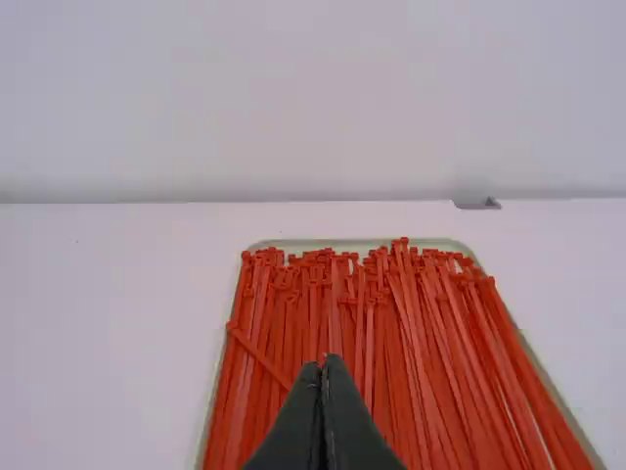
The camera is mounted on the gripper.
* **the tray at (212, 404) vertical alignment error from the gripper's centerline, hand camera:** down 163 millimetres
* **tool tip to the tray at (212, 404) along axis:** 129 millimetres
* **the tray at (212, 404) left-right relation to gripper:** left
